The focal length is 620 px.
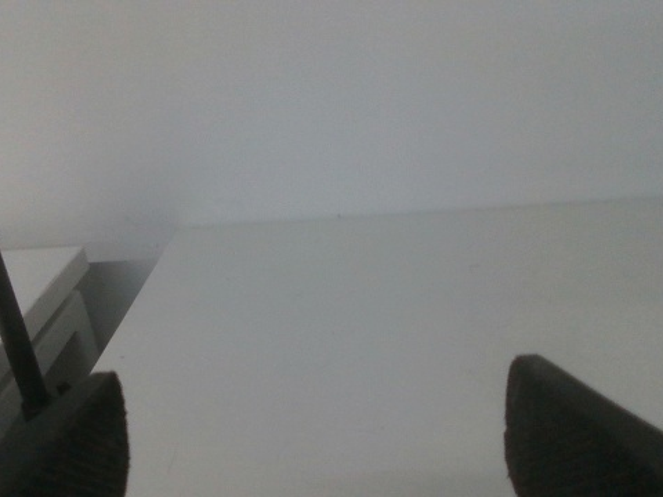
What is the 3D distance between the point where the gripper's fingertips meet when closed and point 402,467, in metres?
0.243

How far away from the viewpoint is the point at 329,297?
516 millimetres

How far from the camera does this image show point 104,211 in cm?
67.4

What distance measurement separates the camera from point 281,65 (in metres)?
0.602

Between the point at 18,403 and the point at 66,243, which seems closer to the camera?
the point at 18,403

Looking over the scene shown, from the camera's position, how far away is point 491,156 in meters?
0.635

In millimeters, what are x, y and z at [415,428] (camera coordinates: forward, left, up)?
(367, -49, -105)

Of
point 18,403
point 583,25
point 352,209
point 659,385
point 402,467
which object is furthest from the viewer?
point 352,209

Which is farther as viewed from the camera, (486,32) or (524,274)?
(486,32)

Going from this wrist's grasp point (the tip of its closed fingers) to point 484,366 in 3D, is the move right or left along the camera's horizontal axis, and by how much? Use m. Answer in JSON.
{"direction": "right", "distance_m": 0.101}

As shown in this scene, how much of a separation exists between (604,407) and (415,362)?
1.094 feet

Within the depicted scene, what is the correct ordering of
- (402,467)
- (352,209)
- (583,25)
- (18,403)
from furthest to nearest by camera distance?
1. (352,209)
2. (583,25)
3. (18,403)
4. (402,467)

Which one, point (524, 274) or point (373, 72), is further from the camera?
point (373, 72)

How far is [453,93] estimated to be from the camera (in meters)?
0.609

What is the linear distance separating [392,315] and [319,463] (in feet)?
0.517

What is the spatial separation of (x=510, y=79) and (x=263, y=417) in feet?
1.322

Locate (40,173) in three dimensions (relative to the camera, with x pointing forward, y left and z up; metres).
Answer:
(0.656, 0.309, 0.080)

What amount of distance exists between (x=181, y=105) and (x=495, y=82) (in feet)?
1.005

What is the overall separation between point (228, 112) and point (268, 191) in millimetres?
91

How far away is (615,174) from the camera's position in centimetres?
64.2

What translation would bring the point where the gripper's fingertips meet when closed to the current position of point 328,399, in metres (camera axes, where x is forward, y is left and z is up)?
(0.279, 0.001, -0.067)

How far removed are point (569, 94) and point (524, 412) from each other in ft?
1.848

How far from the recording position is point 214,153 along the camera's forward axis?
0.641 meters

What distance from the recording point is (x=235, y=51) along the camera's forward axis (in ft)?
1.959

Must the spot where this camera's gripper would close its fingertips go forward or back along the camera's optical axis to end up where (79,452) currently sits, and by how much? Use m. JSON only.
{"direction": "back", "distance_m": 0.028}

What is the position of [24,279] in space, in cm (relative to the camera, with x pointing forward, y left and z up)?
(57.8, 28.8, -2.9)

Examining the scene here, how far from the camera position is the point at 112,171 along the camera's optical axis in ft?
2.144
